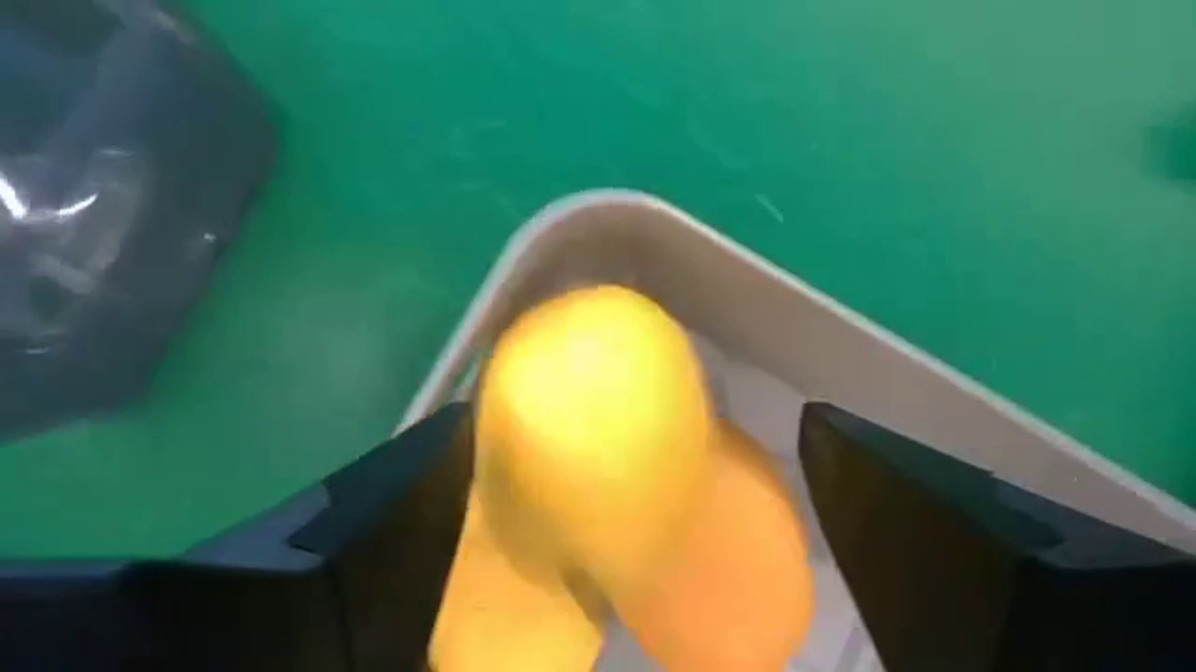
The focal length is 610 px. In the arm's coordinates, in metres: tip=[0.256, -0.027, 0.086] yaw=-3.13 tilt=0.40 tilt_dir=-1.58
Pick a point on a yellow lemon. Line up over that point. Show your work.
Yellow lemon: pixel (595, 439)
Going straight down, the gripper lands at: (654, 435)
Gap right in the image: about -0.011 m
Gap up in the image: about -0.001 m
Image right, in the arm's axes = (cos(yaw), sin(yaw)) = (cos(-3.13), sin(-3.13)) = (-1.000, -0.012)
Image up, in the arm's axes = (-sin(yaw), cos(yaw)) = (0.012, -1.000)
Move = gap right * image right + gap up * image up = -0.011 * (-1.000, -0.012) + (-0.001) * (0.012, -1.000) = (0.011, 0.001) m
New position = tip + move = (0.256, -0.027) + (0.011, 0.001) = (0.267, -0.026) m
Distance to move = sqrt(0.011^2 + 0.001^2) = 0.011 m
Already lined up (within 0.02 m)? 0.011 < 0.02, so yes
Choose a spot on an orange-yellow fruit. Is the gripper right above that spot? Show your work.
Orange-yellow fruit: pixel (748, 559)
Going straight down, the gripper lands at: (654, 435)
Gap right in the image: about 0.031 m
Gap up in the image: about -0.039 m
Image right, in the arm's axes = (cos(yaw), sin(yaw)) = (cos(-3.13), sin(-3.13)) = (-1.000, -0.012)
Image up, in the arm's axes = (-sin(yaw), cos(yaw)) = (0.012, -1.000)
Move = gap right * image right + gap up * image up = 0.031 * (-1.000, -0.012) + (-0.039) * (0.012, -1.000) = (-0.031, 0.039) m
New position = tip + move = (0.256, -0.027) + (-0.031, 0.039) = (0.225, 0.012) m
Distance to move = sqrt((-0.031)^2 + 0.039^2) = 0.050 m
Lined up (within 0.02 m)? 0.050 >= 0.02, so no
